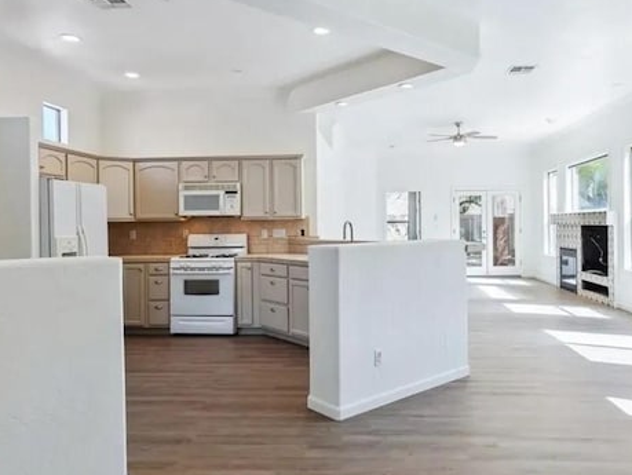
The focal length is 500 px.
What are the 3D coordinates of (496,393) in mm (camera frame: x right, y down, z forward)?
(1365, 1176, 3735)

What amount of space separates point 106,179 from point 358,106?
133 inches

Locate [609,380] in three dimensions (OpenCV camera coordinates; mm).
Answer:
(2357, 1153, 3889)

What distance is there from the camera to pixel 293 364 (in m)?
4.78

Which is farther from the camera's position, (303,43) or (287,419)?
(303,43)

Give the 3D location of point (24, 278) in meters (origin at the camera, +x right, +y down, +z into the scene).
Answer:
(-1.23, 0.17, 2.27)

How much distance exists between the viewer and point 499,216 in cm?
1167

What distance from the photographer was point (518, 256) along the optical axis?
11.6 m

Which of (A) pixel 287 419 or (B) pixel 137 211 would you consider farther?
(B) pixel 137 211

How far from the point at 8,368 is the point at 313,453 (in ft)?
5.13

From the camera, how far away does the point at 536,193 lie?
36.7 ft

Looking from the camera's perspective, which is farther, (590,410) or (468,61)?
(468,61)

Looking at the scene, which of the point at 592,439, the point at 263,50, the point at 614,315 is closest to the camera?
the point at 592,439

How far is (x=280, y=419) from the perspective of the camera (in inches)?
134

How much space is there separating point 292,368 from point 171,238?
3.03 meters

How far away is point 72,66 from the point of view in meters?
5.78

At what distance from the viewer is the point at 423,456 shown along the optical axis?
109 inches

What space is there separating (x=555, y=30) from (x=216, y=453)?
431cm

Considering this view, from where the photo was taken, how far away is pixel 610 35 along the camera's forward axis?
4.37 m

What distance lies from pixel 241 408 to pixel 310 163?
3.73m

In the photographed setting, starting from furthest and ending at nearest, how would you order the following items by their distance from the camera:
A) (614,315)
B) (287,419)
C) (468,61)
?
(614,315), (468,61), (287,419)

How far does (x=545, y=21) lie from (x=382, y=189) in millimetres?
7994

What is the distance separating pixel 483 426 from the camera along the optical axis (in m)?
3.14
